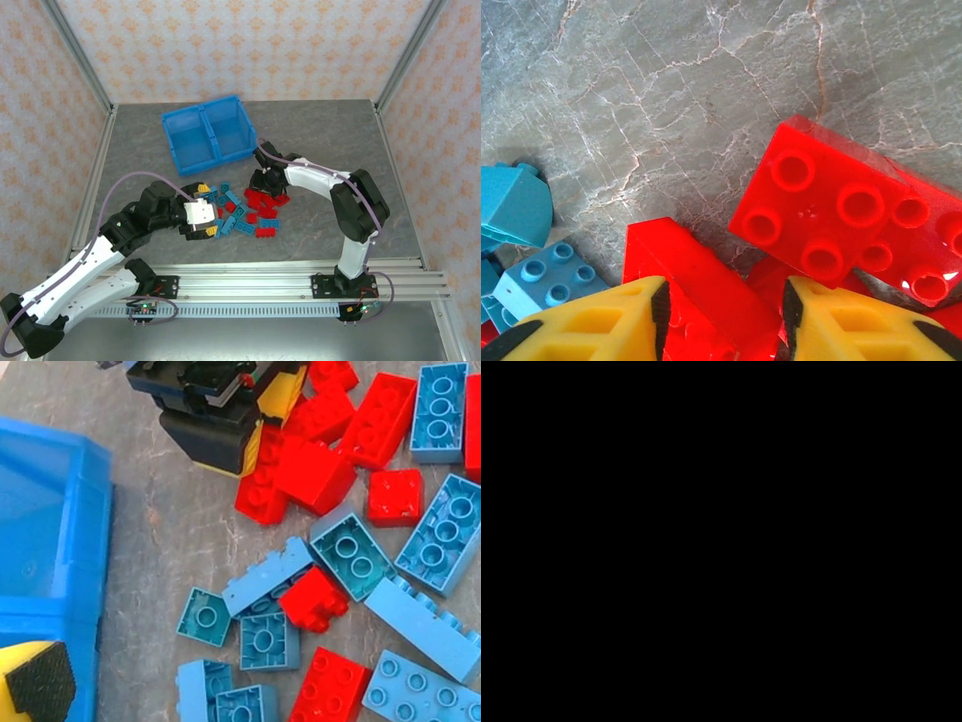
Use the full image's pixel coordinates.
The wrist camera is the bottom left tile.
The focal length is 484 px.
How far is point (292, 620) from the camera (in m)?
0.282
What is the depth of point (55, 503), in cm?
46.5
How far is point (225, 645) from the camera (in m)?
0.330
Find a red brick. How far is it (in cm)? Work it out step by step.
Position in the image: (307, 475)
Opposite edges: (280, 458), (347, 491)
Apparent size = √((347 - 280)² + (491 - 458)²) = 75 px
Real size ≈ 5.1 cm
Depth = focal length · real size / apparent size = 484 · 5.1 / 75 = 32.9 cm
